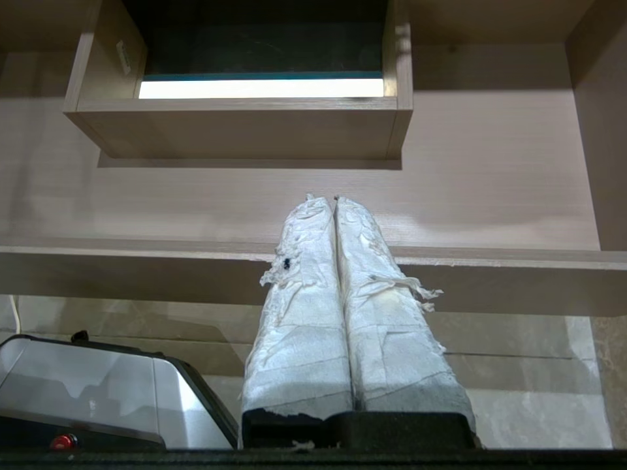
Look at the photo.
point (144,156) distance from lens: 22.9 inches.
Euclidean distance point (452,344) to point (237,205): 17.3 inches.
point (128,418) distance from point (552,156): 24.6 inches.
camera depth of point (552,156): 22.1 inches.
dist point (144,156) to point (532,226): 20.6 inches.
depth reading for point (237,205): 22.1 inches.
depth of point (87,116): 19.2 inches.
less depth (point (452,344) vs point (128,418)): Point (128,418).
